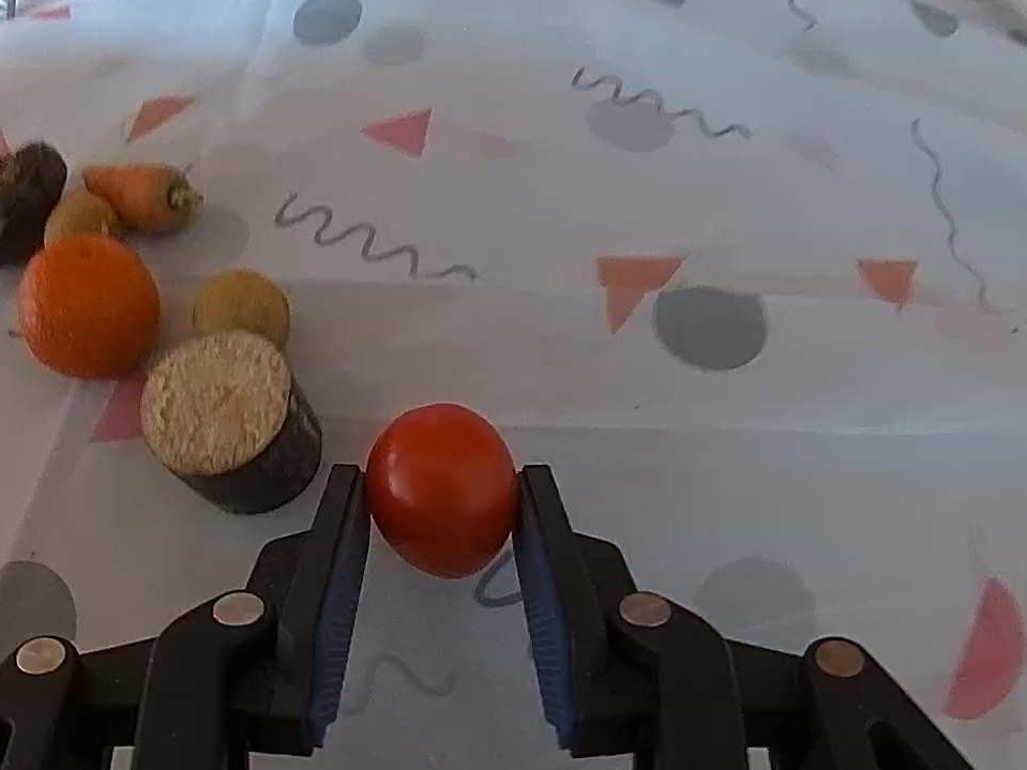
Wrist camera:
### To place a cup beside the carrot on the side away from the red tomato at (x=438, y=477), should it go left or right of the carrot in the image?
left

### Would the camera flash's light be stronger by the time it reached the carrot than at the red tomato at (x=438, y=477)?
no

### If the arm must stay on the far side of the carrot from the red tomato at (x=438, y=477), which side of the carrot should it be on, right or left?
left

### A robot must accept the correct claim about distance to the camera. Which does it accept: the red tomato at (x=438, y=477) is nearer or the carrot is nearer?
the red tomato is nearer

